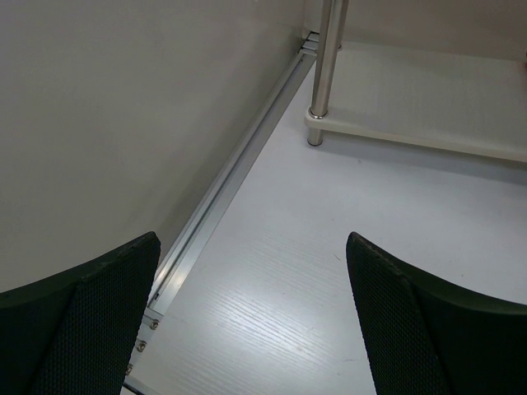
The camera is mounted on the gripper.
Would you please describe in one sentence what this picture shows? Two dark gripper fingers reach over a smooth, pale surface, with a plain panel and a metal strip along the left and a raised shelf with a shiny metal post at the upper right.
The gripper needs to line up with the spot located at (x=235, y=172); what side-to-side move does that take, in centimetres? Left: 4.3 cm
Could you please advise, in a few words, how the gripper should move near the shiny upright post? Approach slowly and avoid bumping it.
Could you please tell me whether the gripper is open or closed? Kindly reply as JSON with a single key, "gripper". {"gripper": "open"}
